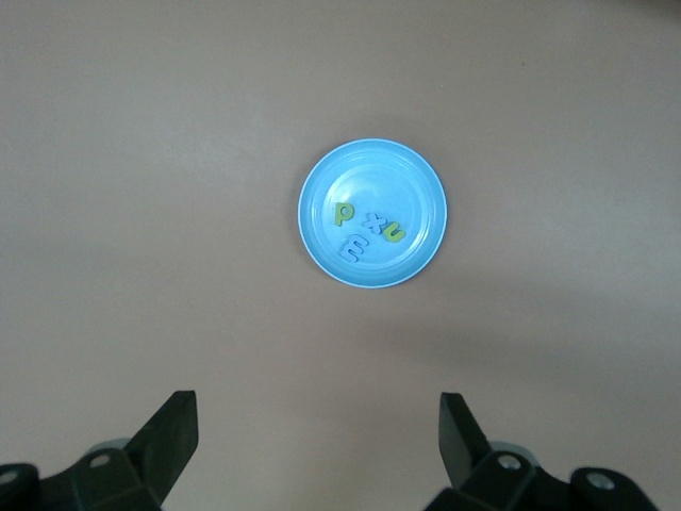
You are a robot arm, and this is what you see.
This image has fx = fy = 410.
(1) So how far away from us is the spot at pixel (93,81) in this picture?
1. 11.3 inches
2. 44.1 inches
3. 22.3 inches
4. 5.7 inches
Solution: 3
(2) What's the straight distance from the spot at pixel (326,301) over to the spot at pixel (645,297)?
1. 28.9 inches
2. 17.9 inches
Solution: 2
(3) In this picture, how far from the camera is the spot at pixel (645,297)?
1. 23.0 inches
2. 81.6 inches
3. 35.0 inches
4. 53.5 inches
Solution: 1
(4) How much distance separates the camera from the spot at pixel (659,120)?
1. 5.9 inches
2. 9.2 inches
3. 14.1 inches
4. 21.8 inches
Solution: 4
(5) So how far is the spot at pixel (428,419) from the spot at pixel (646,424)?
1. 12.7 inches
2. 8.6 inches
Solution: 1
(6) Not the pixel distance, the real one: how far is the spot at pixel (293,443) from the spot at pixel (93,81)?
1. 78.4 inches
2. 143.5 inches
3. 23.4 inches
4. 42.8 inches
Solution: 3
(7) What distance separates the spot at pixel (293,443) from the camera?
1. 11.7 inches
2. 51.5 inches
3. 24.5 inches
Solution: 3
